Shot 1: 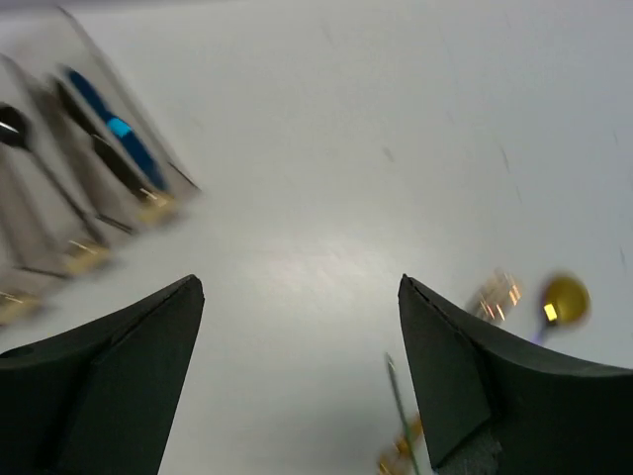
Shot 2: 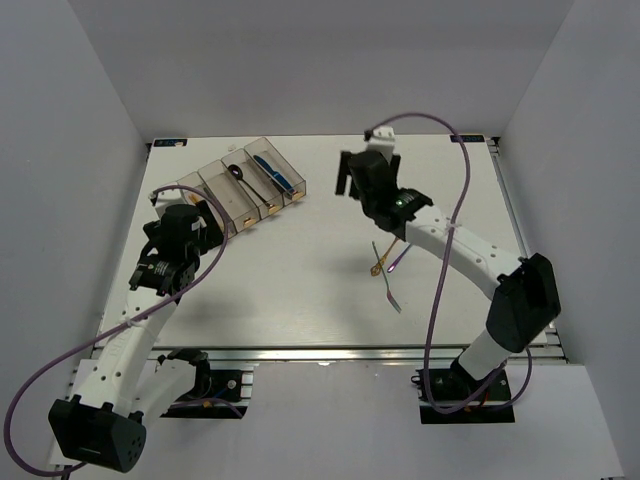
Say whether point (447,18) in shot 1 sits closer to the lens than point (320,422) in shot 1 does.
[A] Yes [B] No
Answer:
B
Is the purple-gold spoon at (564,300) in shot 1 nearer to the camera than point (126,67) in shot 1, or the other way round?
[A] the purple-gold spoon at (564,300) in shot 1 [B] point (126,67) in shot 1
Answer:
A
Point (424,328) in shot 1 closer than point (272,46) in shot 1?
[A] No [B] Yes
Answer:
B
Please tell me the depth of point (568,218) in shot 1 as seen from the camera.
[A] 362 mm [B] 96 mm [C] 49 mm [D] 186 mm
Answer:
A
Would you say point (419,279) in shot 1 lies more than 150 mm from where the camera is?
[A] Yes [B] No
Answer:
A
